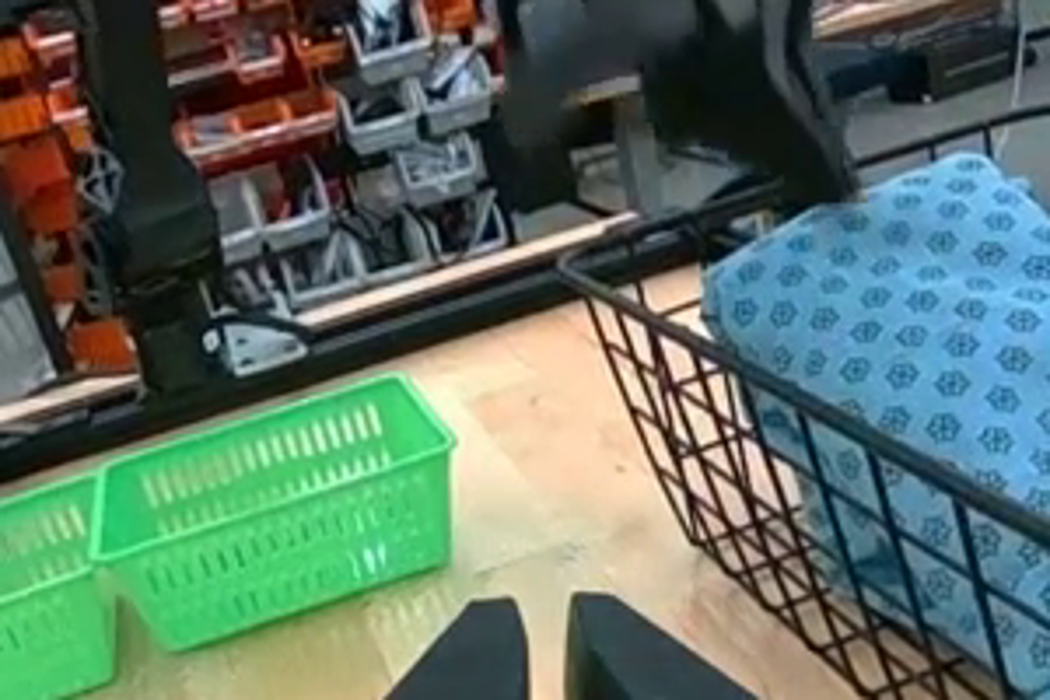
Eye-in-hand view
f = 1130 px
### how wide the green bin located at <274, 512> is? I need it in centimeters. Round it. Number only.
14

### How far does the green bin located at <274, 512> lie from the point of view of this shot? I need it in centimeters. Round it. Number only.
44

